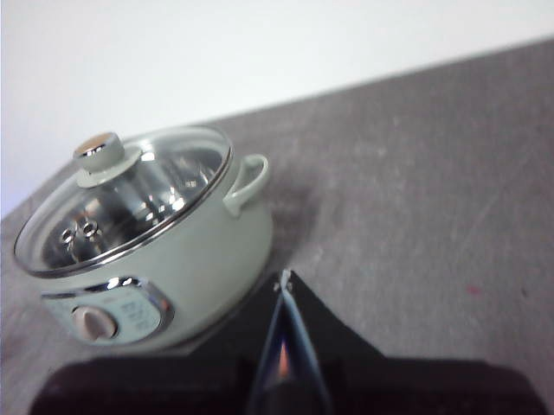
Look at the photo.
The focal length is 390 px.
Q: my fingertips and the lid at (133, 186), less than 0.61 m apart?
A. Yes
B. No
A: A. Yes
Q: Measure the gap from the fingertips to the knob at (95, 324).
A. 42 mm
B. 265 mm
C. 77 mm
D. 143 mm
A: B. 265 mm
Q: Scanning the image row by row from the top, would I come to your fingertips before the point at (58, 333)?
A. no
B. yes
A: B. yes
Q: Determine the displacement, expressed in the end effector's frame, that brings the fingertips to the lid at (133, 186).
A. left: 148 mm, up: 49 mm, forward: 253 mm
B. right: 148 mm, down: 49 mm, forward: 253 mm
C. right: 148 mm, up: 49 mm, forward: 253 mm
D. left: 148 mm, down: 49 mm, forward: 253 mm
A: D. left: 148 mm, down: 49 mm, forward: 253 mm
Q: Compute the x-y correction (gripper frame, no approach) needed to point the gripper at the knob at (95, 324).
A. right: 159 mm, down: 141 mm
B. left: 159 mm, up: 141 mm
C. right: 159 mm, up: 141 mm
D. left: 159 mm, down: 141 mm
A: D. left: 159 mm, down: 141 mm
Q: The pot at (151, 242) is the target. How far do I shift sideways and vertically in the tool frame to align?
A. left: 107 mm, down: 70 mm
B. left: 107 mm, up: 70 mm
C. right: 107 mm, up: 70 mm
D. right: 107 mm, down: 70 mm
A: A. left: 107 mm, down: 70 mm
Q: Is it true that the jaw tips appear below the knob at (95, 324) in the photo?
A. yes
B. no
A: B. no
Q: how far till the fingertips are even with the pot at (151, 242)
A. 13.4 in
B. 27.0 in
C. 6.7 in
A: C. 6.7 in
